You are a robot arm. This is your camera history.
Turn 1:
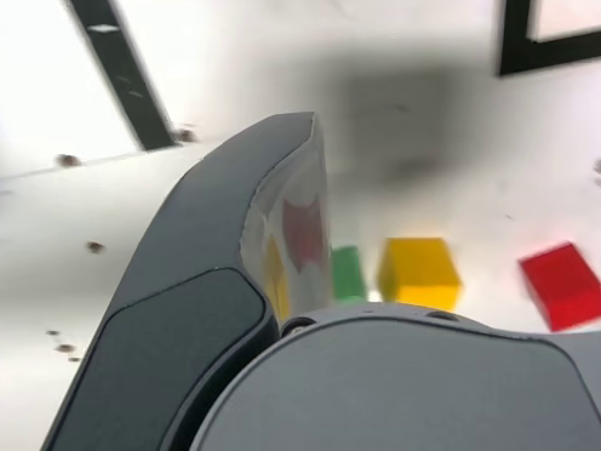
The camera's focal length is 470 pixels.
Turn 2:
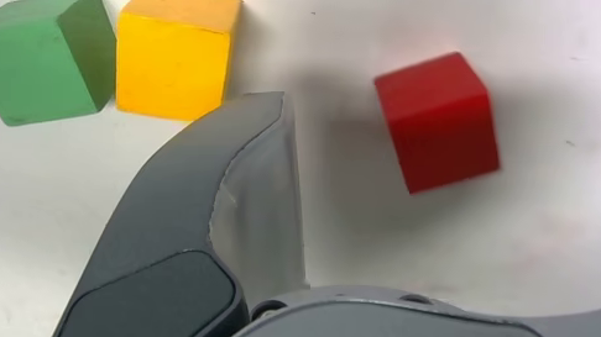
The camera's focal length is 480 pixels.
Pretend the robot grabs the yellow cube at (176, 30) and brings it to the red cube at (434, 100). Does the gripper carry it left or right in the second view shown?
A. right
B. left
A. right
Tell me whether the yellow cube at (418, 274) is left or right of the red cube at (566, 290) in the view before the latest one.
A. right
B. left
B. left
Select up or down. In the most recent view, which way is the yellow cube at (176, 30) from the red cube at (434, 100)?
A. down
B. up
B. up
